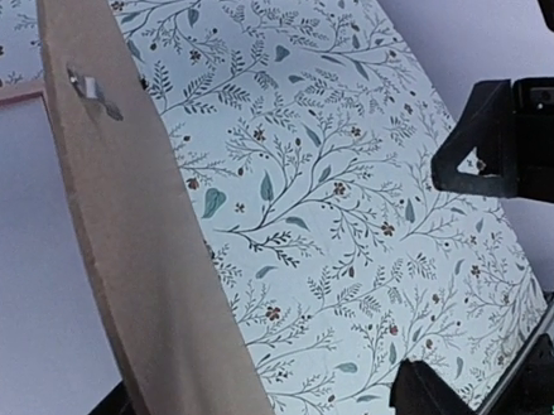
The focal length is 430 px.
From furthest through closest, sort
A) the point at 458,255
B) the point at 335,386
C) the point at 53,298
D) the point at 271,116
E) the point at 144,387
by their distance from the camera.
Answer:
1. the point at 458,255
2. the point at 271,116
3. the point at 335,386
4. the point at 53,298
5. the point at 144,387

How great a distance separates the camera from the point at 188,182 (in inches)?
15.21

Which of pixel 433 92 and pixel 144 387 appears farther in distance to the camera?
pixel 433 92

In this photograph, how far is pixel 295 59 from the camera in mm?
515

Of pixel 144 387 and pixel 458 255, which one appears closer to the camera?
pixel 144 387

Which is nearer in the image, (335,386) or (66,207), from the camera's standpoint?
(66,207)

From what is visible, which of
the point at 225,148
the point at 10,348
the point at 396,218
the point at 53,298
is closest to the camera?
the point at 10,348

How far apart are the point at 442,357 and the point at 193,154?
356mm

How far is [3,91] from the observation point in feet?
1.026

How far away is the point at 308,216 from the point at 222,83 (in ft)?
0.552

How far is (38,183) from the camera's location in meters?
0.318

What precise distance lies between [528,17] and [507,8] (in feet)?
0.121

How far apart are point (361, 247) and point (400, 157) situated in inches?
6.07

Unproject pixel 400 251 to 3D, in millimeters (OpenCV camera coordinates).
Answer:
(142, 52, 482)

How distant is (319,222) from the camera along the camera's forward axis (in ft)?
1.449

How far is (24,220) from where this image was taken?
0.303m

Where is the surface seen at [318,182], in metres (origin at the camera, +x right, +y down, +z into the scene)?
(0.045, -0.027, 0.460)

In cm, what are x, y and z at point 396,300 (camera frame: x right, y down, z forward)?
(13.0, 10.4, 45.2)

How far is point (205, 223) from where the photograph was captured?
0.380 m

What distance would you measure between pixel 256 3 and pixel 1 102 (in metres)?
0.349

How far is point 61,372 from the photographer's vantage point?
0.915ft

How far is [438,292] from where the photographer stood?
0.488 m

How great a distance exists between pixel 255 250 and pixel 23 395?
0.237m
